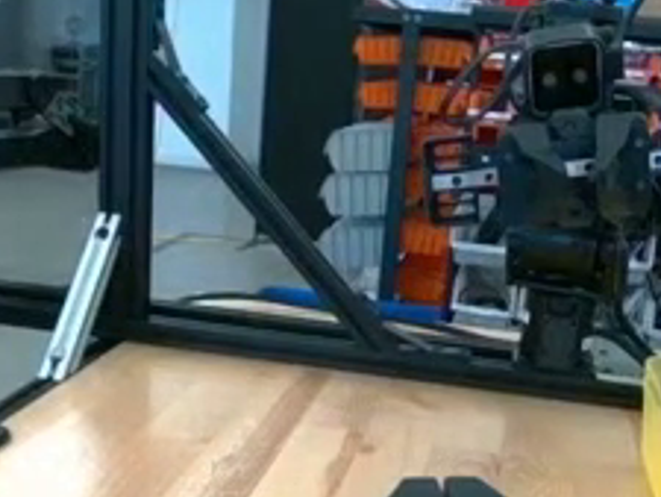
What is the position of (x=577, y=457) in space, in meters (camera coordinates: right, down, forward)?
(0.168, 0.142, 0.627)

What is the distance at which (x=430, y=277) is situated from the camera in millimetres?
2778

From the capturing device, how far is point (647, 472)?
0.59 meters

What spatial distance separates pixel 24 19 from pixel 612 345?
4470 millimetres

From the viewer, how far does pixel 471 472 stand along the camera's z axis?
23.33 inches

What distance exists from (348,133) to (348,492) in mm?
2300

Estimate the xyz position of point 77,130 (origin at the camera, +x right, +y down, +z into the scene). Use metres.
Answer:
(-0.220, -0.101, 0.845)

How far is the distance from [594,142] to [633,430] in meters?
0.23

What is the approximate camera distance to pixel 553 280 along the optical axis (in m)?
0.73

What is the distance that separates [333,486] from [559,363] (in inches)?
10.28

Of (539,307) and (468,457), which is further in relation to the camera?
(539,307)

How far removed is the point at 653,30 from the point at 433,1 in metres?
0.69

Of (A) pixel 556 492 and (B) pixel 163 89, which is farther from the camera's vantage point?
(B) pixel 163 89

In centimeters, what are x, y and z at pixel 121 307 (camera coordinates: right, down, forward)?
(-17.5, 5.1, 79.8)

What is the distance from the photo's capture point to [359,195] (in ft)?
9.25

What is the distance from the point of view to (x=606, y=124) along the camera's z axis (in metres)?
0.59

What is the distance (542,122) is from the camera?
604 mm

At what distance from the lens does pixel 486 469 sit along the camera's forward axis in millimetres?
600

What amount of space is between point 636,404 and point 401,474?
241 millimetres

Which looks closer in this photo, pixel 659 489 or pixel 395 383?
pixel 659 489

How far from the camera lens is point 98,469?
0.56m
